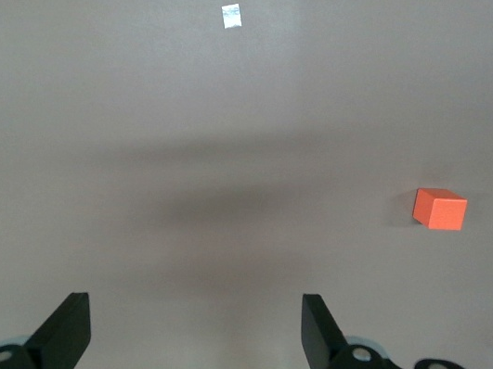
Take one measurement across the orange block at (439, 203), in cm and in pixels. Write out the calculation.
Physical span ≈ 6.2 cm
Edges: (435, 228), (443, 189)
Span in the image = √((443 - 435)² + (228 - 189)²) = 40 px
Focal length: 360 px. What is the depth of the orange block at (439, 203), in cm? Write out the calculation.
Distance from the camera = focal length × physical span / span in the image = 360 × 6.2 / 40 = 55.8 cm
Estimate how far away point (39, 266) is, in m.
0.598
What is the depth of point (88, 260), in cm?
59.5
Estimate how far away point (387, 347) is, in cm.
63.7
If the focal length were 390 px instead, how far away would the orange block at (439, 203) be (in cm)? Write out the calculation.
Distance from the camera = focal length × physical span / span in the image = 390 × 6.2 / 40 = 60.5 cm
